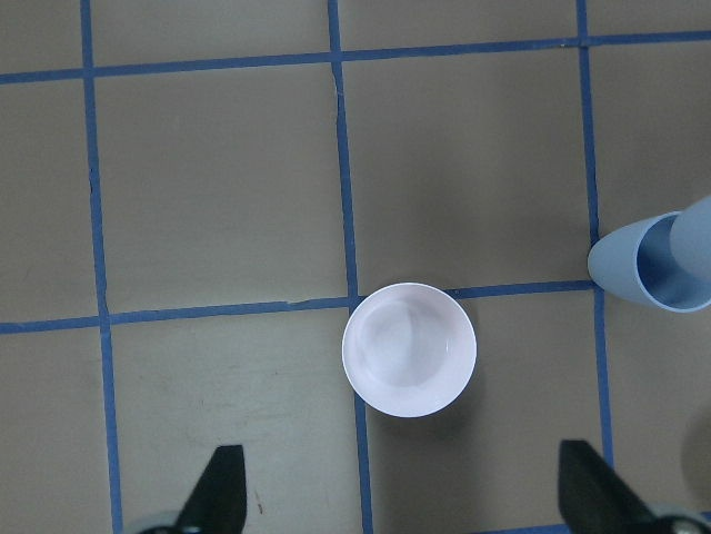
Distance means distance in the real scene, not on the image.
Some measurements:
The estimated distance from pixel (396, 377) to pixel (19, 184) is 0.41 metres.
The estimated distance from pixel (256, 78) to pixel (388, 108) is 0.13 metres.
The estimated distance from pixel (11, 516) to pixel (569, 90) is 0.69 metres.
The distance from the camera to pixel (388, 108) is 0.51 metres.
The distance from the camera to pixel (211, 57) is 0.50 metres.
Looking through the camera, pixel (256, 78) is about 0.50 metres away.
